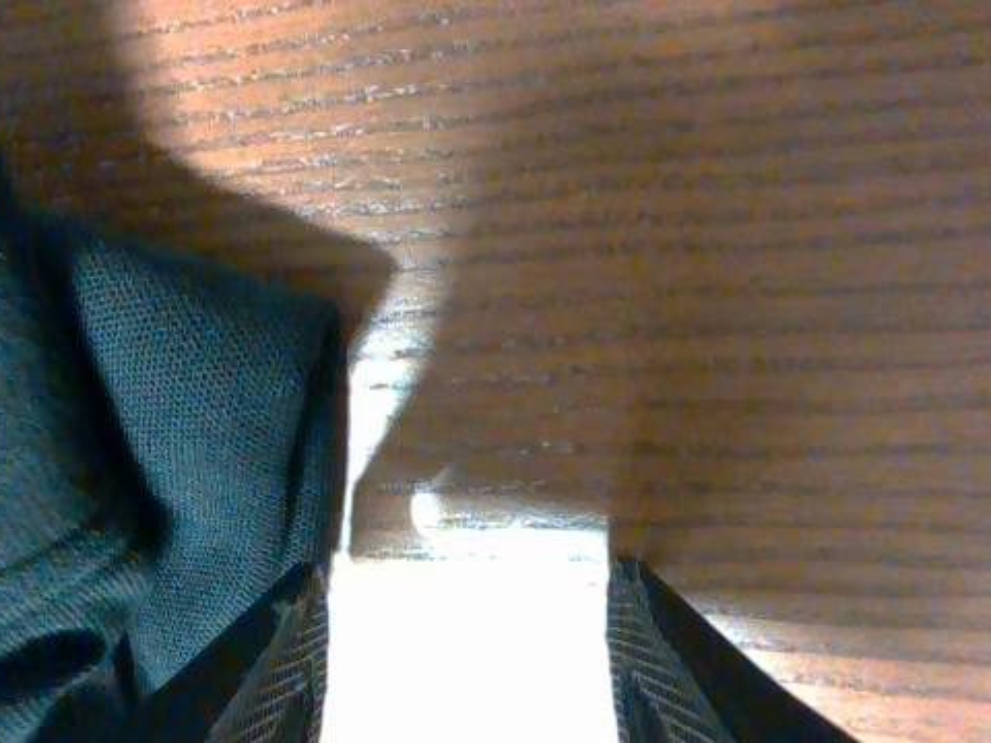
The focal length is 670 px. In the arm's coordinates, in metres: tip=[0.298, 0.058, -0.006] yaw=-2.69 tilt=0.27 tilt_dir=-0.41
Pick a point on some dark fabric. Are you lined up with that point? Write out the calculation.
Dark fabric: at (71, 401)
Going straight down, the gripper lands at: (471, 582)
Gap right in the image ≈ -0.055 m
Gap up in the image ≈ 0.029 m
Image right, in the arm's axes = (cos(yaw), sin(yaw)) = (cos(-2.69), sin(-2.69)) = (-0.900, -0.436)
Image up, in the arm's axes = (-sin(yaw), cos(yaw)) = (0.436, -0.900)
Move = gap right × image right + gap up × image up = -0.055 × (-0.900, -0.436) + 0.029 × (0.436, -0.900) = (0.062, -0.002) m
New position = tip + move = (0.298, 0.058) + (0.062, -0.002) = (0.360, 0.056) m
Length of the move = √(0.062² + (-0.002)²) = 0.062 m
Lined up (within 0.02 m)? 0.062 ≥ 0.02, so no
